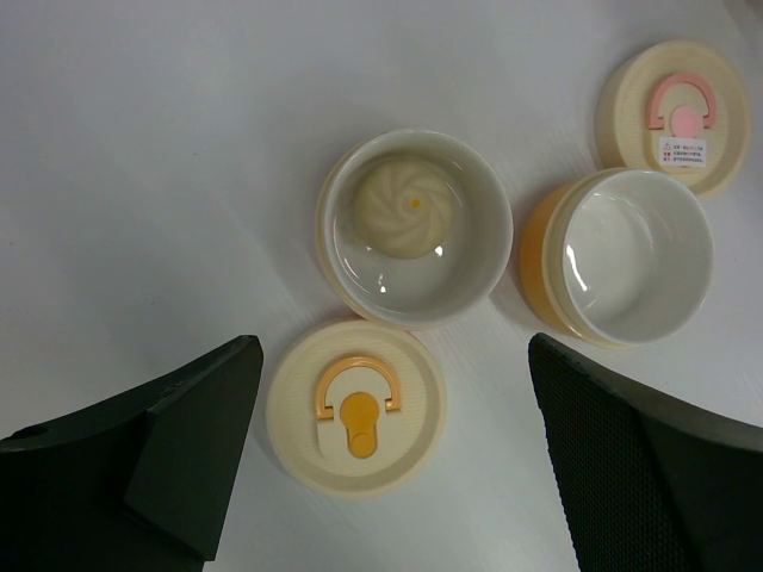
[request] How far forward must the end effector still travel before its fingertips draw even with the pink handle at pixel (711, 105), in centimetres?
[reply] 23.5 cm
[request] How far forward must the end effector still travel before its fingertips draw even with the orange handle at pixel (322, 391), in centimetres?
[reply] 5.4 cm
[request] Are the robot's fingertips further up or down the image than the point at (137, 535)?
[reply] up
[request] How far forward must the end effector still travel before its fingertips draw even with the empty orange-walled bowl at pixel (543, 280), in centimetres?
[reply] 10.8 cm
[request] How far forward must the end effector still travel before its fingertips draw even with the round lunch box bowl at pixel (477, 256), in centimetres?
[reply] 11.7 cm
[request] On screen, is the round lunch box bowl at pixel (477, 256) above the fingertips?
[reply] yes
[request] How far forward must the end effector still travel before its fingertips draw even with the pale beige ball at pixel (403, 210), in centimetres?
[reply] 11.6 cm
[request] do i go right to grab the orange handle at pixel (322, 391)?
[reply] no
